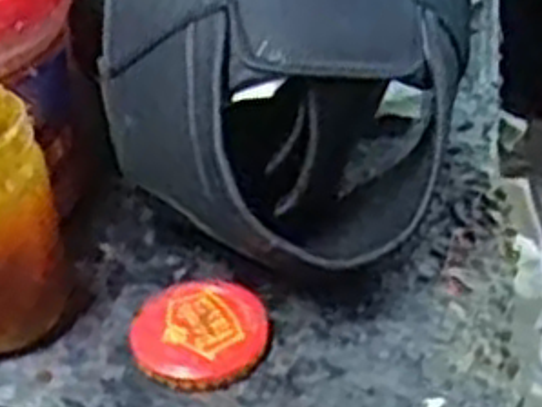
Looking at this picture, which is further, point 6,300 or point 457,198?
point 457,198

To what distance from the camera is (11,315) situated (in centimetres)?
53.4

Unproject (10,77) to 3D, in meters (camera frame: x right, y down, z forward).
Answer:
(-0.114, -0.055, 0.546)

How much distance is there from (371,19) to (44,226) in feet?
0.55

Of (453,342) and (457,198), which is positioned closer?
(453,342)

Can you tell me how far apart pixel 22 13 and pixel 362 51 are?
14.7cm

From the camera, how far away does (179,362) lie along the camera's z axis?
1.739ft

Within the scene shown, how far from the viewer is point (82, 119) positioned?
0.59 meters

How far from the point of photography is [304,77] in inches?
20.90

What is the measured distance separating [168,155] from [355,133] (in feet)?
0.47

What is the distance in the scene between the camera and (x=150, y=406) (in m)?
0.52

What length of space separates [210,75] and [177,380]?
0.425ft

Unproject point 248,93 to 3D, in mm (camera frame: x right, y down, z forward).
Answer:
(-10, -48, 538)

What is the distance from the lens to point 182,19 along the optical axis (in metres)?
0.55

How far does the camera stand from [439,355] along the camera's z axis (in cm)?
53.7

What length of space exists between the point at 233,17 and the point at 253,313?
0.427ft

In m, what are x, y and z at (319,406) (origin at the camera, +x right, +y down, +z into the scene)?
(0.020, 0.083, 0.518)

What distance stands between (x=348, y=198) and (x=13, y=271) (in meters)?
0.17

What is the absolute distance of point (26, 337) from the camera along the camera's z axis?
1.785 feet

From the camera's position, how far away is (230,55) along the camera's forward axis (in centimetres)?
53.3
